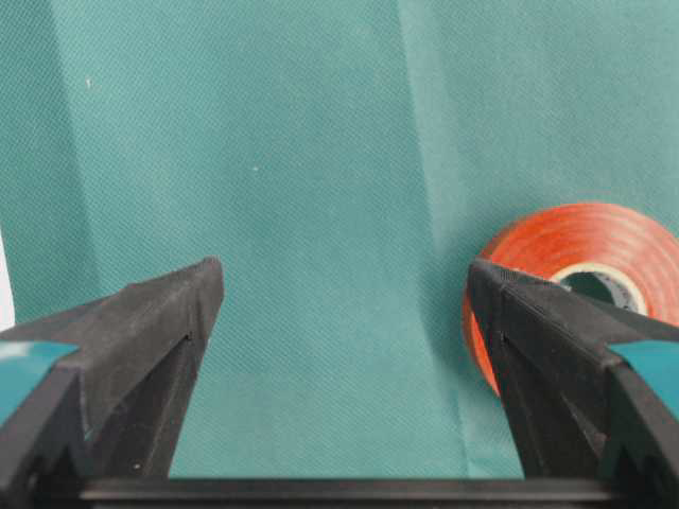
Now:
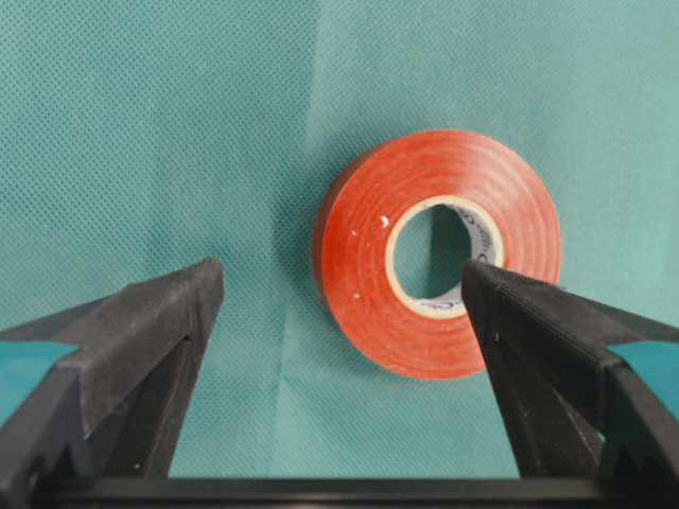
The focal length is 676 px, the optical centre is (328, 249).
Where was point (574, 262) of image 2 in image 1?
out of view
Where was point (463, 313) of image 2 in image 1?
hidden
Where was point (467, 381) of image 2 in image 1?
hidden
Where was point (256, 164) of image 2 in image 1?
[400, 274]
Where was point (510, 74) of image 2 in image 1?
[617, 133]
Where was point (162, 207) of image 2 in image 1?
[329, 329]
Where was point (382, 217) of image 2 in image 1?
hidden
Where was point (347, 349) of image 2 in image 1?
hidden
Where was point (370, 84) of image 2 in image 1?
[486, 177]
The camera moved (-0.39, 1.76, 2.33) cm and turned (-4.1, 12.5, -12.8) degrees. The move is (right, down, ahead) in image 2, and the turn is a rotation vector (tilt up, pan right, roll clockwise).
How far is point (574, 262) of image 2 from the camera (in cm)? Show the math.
In image 1: out of view, so can't triangulate
Depth by eye ≈ 22.9 cm
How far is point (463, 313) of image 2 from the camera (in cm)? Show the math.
In image 1: hidden, so can't triangulate
Depth by eye ≈ 20.5 cm
